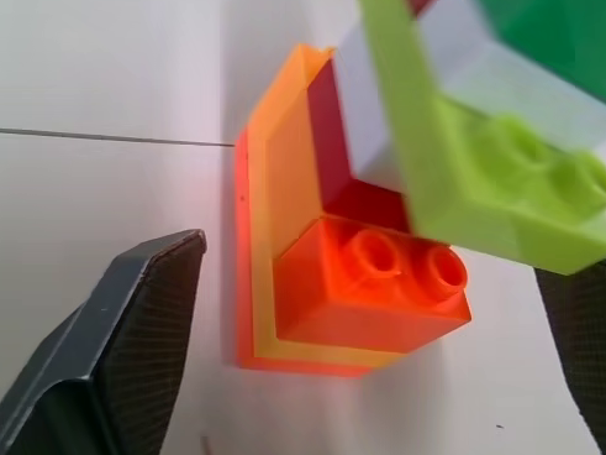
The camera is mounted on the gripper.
> Report the depth value at the block toy located at (x=362, y=293). Tell me briefly.
Estimated at 8.9 cm.
> Report the depth value at the point at (x=319, y=198). Tell me briefly.
Estimated at 9.7 cm.
> Report the depth value at the point at (x=565, y=334). Tell me briefly.
Estimated at 8.8 cm.
> Report the depth value at the point at (x=295, y=95). Tell me briefly.
Estimated at 11.5 cm.
